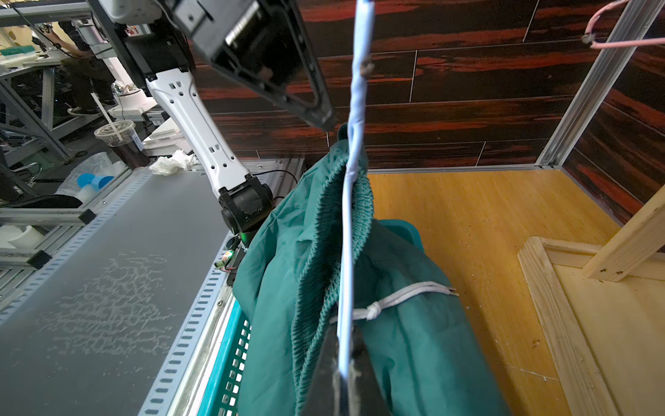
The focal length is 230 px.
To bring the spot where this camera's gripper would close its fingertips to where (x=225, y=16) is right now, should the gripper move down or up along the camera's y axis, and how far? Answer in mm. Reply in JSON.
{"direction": "up", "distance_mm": 158}

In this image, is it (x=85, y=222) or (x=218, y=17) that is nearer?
(x=218, y=17)

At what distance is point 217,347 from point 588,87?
935 millimetres

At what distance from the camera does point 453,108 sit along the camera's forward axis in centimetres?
61.7

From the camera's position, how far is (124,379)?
0.35m

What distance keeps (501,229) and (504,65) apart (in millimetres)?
360

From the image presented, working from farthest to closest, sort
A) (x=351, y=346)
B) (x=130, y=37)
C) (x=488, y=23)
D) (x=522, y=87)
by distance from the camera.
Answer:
(x=522, y=87)
(x=488, y=23)
(x=130, y=37)
(x=351, y=346)

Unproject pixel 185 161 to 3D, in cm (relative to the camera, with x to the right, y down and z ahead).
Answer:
(-48.3, -13.2, 73.8)

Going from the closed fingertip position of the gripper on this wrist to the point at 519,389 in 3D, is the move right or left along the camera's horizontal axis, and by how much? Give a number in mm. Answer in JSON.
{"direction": "right", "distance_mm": 241}

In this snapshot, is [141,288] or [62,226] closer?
[141,288]

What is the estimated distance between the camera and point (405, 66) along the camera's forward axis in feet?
1.84

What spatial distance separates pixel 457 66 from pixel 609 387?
23.17 inches

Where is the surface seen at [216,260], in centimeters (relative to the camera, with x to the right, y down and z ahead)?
(-25.3, 10.7, 48.8)

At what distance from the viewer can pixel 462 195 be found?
0.58 meters

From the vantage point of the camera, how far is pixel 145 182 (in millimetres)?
708

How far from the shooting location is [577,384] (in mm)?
287

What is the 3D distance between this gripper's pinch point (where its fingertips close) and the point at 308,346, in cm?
7.4

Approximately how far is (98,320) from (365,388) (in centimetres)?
57.5

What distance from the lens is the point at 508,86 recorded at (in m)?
0.57

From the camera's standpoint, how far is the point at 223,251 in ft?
1.66

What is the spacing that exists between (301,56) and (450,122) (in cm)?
60.6

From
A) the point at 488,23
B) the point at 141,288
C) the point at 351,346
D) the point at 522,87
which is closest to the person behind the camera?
the point at 351,346

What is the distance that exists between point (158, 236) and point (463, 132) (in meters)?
0.83

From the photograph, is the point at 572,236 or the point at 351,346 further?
the point at 572,236

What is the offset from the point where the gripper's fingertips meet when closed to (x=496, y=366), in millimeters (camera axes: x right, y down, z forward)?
(225, 160, 233)

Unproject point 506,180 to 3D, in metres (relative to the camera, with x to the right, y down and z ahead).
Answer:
(0.443, -0.063, 0.607)

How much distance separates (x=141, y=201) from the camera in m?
0.64
